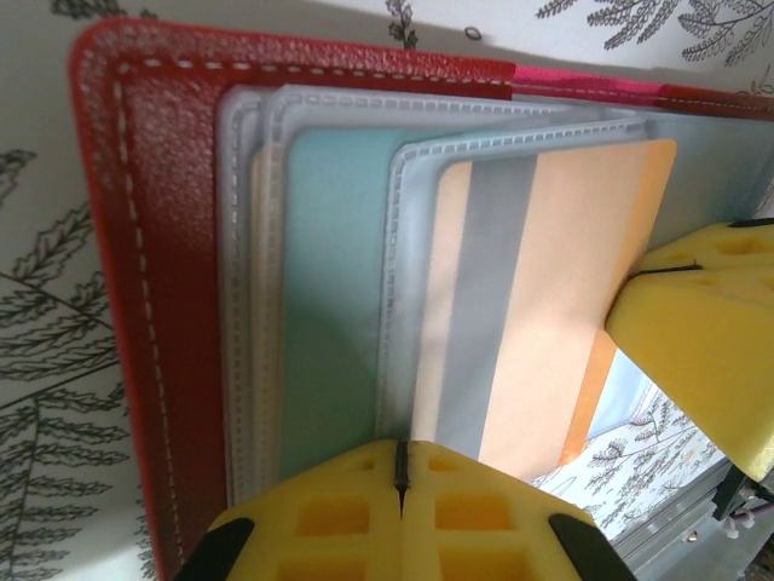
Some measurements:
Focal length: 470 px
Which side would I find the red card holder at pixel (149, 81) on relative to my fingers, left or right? Horizontally, the red card holder at pixel (149, 81) is offset from the gripper to the left.
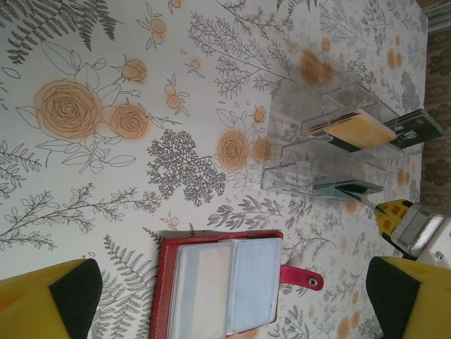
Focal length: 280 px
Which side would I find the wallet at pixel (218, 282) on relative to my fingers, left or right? Horizontally, the wallet at pixel (218, 282) is offset from the gripper to the left.
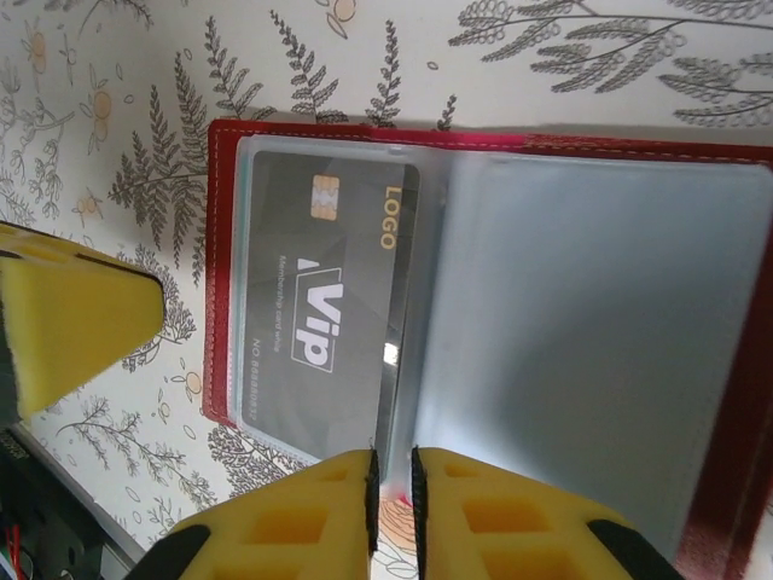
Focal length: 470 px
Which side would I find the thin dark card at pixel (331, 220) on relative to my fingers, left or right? Horizontally, the thin dark card at pixel (331, 220) is offset from the gripper to the left.
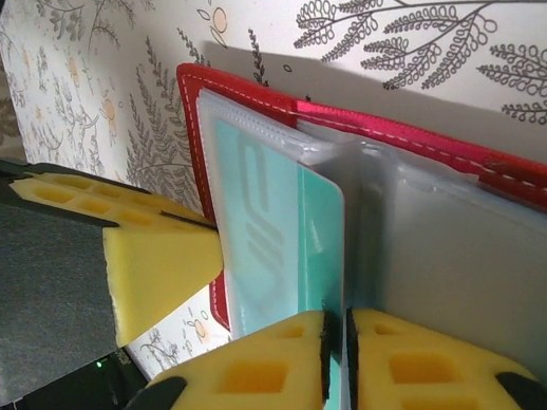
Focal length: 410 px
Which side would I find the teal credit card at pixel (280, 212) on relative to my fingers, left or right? Horizontally, the teal credit card at pixel (280, 212) is offset from the gripper to the left.
